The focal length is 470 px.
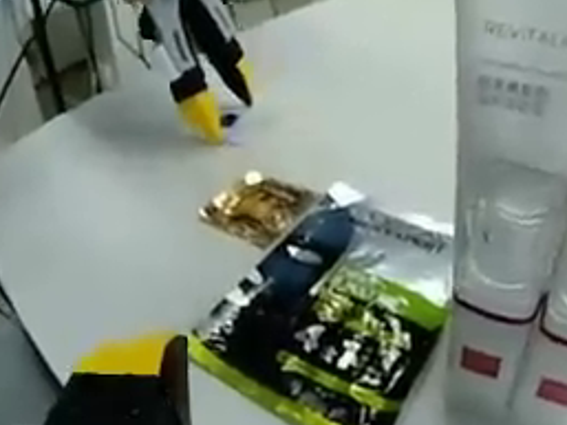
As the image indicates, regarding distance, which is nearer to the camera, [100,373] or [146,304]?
[100,373]

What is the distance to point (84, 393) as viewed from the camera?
91mm

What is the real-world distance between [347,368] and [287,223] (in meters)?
0.119

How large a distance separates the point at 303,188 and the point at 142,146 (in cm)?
17.4

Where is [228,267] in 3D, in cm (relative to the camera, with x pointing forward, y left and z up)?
(29.0, 3.5, -3.4)

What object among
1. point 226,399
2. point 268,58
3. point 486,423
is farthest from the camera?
point 268,58

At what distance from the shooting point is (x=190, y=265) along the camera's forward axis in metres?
0.296

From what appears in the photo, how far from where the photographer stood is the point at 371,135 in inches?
15.23

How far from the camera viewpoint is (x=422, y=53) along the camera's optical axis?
52.4cm

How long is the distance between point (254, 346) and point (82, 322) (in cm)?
11.5

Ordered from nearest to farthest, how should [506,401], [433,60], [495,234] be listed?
[495,234]
[506,401]
[433,60]

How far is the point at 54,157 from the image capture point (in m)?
0.432

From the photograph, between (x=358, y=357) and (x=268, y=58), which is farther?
(x=268, y=58)

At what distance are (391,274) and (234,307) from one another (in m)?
0.091

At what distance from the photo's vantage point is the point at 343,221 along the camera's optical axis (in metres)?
0.302

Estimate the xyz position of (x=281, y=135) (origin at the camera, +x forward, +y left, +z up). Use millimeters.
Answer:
(406, 3, 66)

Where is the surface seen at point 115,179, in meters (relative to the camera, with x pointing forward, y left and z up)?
(0.387, 0.147, 0.022)

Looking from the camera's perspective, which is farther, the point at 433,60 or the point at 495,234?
the point at 433,60

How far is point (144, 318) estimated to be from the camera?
0.875ft

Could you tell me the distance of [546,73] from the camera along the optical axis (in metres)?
0.115

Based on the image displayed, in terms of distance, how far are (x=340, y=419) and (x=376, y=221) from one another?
0.139m

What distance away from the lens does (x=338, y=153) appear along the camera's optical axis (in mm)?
372

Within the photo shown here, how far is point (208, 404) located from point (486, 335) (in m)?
0.141
